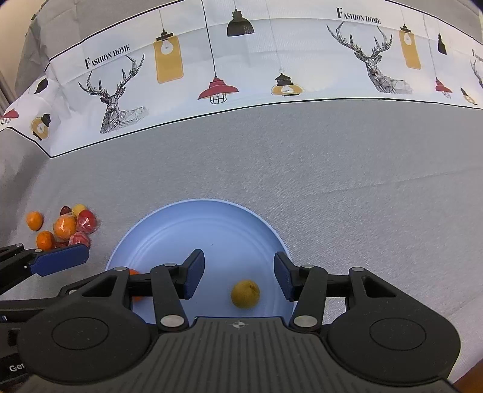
For the round pale-blue plate seen at (169, 232) to come late in a sideways sweep across the picture, which side should the sweep start on, left or right?
Right

Which way should the gripper drift, right or left, to bump into the grey cloth seen at (332, 187)?
Right

Does the right side of the frame lie nearer to the grey cloth seen at (332, 187) than the left side does?
Yes

